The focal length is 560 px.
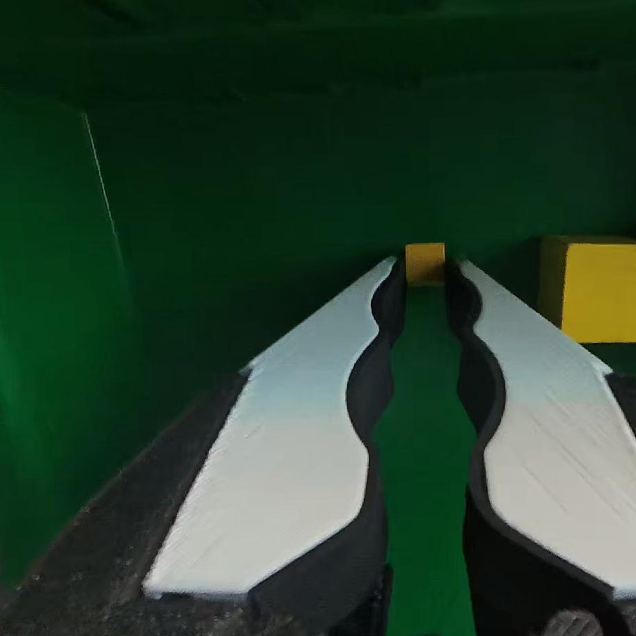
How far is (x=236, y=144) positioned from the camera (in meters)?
0.155

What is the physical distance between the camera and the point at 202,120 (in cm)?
15.4

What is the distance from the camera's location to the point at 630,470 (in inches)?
2.76

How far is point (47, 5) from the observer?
9.3cm

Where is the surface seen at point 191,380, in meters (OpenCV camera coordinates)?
(-0.033, 0.018, 0.176)

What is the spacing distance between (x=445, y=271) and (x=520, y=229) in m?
0.030

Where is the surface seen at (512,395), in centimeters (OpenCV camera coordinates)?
(3.2, 1.2, 8.5)

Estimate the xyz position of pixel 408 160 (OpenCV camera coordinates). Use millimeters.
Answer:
(26, -43, 149)

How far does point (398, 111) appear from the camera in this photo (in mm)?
146

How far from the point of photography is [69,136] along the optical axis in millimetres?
152

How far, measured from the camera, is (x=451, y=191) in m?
0.149

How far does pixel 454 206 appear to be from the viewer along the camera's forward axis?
15.0 cm

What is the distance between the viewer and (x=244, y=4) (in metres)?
0.093
